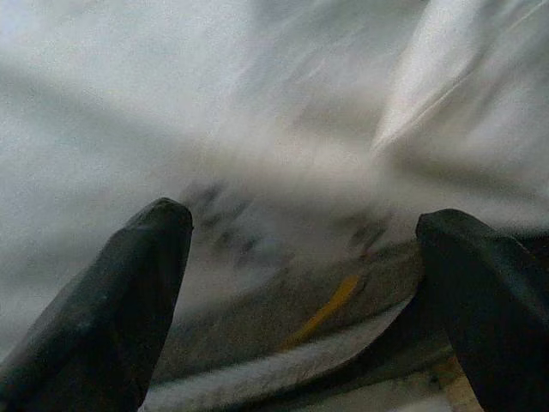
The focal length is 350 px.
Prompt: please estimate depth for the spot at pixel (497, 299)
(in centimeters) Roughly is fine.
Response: 7

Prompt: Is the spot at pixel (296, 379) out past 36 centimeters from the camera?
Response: Nope.

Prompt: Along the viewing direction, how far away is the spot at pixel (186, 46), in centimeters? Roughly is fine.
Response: 10

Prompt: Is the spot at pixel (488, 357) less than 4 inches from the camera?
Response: Yep.

